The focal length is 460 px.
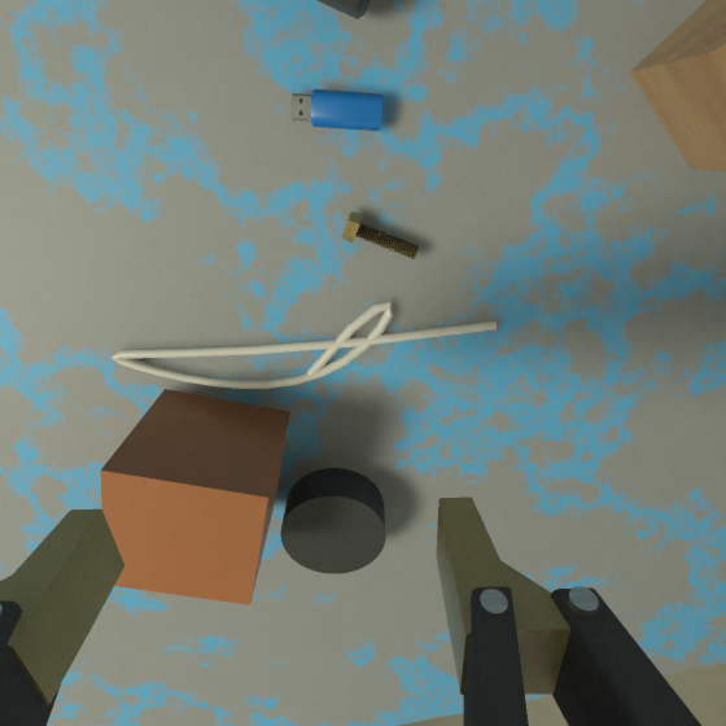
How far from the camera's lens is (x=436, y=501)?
240mm

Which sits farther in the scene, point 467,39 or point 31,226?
point 31,226

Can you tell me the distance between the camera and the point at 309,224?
7.08 inches

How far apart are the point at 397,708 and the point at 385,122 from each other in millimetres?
361

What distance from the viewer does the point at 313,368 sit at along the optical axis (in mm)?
203

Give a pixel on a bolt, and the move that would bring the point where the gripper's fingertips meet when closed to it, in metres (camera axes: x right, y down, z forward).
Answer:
(377, 237), offset (0.026, -0.088, 0.066)

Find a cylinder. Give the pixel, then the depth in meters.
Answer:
(333, 521), 0.219 meters

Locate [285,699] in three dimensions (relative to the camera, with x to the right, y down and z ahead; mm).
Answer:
(-53, 230, 316)

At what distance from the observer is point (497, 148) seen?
0.553 feet

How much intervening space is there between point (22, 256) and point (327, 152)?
0.13 m

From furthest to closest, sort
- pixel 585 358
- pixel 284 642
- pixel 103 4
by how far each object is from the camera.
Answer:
pixel 284 642 → pixel 585 358 → pixel 103 4

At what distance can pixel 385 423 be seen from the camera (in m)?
0.22

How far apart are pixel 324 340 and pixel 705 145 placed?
0.15 m

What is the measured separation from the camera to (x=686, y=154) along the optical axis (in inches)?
6.57

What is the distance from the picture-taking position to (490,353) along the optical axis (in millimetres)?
204

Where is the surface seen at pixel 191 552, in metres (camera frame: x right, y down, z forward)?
(-0.065, 0.072, 0.176)

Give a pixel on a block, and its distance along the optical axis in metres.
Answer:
[195,495], 0.164 metres

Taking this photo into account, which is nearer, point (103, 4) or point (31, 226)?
point (103, 4)

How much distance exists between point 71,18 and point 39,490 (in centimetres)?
20.9

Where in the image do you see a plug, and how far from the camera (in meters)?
(339, 109), 0.156 meters

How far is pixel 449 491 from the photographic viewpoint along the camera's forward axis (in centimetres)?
23.8
